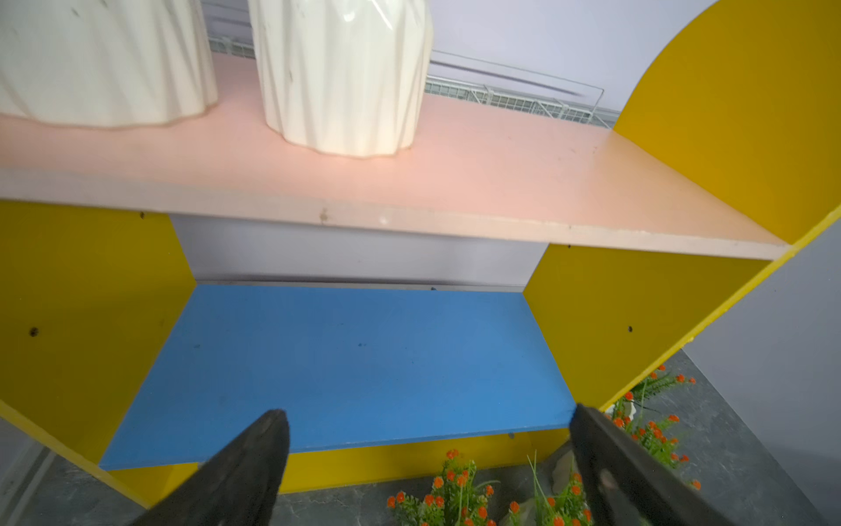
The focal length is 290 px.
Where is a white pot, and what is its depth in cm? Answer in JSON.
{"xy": [343, 53], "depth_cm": 13.2}
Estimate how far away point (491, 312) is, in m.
0.460
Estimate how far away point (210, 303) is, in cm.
38.0
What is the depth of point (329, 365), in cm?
35.3
